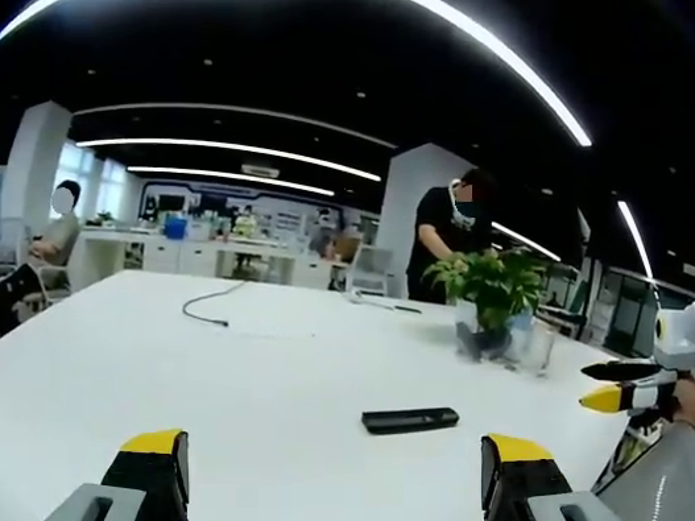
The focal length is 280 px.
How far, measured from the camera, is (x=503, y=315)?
0.700 meters

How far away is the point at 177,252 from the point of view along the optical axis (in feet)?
7.259

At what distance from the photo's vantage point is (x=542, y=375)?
1.921 feet

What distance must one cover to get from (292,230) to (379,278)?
276.4cm

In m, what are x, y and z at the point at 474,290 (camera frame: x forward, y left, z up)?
(0.744, -0.365, -0.079)

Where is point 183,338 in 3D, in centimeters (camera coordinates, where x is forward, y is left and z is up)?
(45.8, 31.6, -14.1)

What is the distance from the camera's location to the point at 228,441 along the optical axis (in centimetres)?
23.5

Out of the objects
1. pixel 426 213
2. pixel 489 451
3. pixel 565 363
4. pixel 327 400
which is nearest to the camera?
pixel 489 451

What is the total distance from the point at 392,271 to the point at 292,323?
2.540 meters

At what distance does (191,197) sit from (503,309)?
5.165m

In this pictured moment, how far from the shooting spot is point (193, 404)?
0.278 meters

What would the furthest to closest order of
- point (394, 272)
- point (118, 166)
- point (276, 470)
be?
point (118, 166)
point (394, 272)
point (276, 470)

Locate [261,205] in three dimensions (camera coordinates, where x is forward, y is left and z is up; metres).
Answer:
(4.996, 1.583, 1.064)

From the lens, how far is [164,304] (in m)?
0.612

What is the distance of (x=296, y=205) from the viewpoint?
5223 mm

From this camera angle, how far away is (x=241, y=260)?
4.583 meters

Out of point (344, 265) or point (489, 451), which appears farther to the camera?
point (344, 265)

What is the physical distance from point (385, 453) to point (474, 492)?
119mm

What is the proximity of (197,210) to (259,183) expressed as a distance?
125.5cm

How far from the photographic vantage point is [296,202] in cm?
522.8

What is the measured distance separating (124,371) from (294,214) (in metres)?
5.053

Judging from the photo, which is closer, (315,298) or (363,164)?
(315,298)
